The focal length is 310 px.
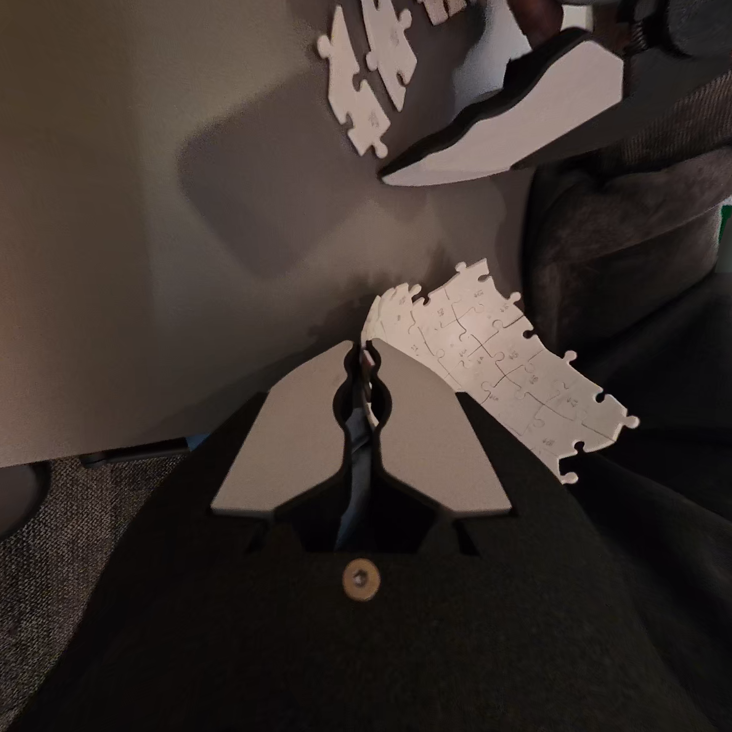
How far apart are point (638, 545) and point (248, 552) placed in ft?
1.041

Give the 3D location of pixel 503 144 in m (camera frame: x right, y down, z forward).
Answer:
(0.056, -0.091, 0.125)

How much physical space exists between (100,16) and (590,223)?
292mm

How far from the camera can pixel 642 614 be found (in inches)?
8.46

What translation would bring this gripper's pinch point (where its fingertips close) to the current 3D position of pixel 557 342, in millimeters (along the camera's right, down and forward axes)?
(212, -17, 196)

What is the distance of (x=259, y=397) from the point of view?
0.304 feet

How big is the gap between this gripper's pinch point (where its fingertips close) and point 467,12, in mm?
185

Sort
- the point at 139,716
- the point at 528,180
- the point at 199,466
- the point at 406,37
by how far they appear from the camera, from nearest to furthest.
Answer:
the point at 139,716 → the point at 199,466 → the point at 406,37 → the point at 528,180

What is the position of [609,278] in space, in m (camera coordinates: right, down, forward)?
(0.231, -0.083, 0.292)

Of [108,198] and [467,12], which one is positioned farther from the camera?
[467,12]

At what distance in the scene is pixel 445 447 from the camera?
77mm

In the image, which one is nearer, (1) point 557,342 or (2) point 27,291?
(2) point 27,291

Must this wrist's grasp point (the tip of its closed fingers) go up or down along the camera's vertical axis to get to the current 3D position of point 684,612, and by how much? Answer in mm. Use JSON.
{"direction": "down", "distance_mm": 175}

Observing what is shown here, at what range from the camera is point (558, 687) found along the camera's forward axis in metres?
0.039

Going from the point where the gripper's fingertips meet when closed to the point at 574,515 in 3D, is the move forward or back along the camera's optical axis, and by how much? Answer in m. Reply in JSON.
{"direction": "back", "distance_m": 0.081}

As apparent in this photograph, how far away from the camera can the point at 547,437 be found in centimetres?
16.4

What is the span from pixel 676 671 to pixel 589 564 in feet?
0.819

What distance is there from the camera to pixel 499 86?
0.195 m

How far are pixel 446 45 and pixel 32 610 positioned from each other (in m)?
1.104

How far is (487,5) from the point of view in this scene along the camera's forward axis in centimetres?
17.0

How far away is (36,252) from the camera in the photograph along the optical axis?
76 mm

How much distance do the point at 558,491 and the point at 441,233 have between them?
163mm

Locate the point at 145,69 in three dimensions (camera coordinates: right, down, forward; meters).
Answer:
(-0.059, -0.080, 0.082)

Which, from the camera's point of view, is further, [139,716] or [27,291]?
[27,291]

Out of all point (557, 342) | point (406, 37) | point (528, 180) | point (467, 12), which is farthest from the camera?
point (557, 342)

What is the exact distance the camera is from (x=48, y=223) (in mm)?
76

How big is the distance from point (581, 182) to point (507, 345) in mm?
160
